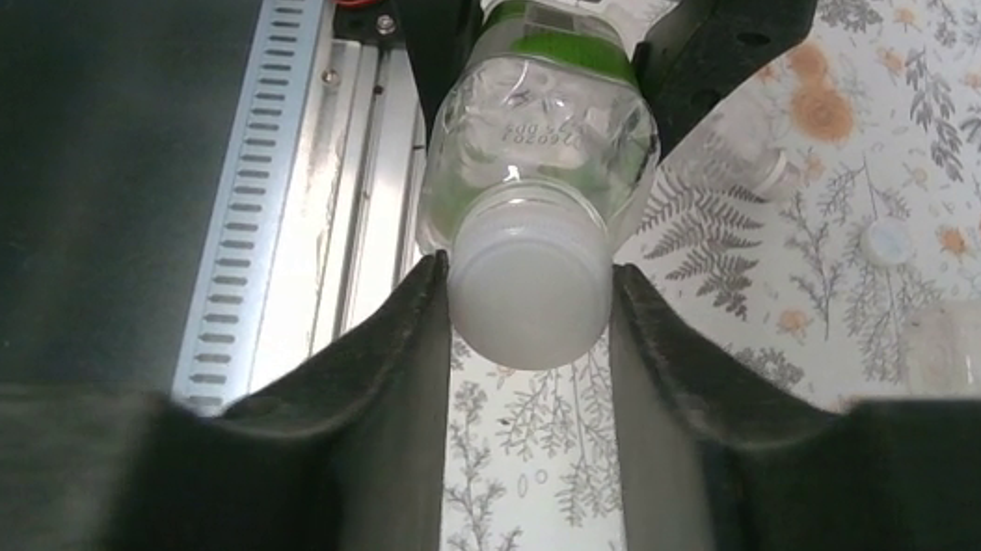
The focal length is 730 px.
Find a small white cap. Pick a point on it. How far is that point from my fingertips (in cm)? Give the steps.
Where the fingertips would meet: pixel (534, 277), depth ≈ 14.9 cm
Small white cap: pixel (885, 241), depth ≈ 46.4 cm
Ahead = object depth − fingertip depth = 46.4 − 14.9 = 31.5 cm
Right of the fingertips ≈ 21.9 cm
Down from the fingertips ≈ 1.8 cm
Total distance = √(ahead² + right² + down²) = √(31.5² + 21.9² + 1.8²) = 38.4 cm
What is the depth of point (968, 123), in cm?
52.3
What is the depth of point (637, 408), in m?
0.10
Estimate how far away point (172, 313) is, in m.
0.41
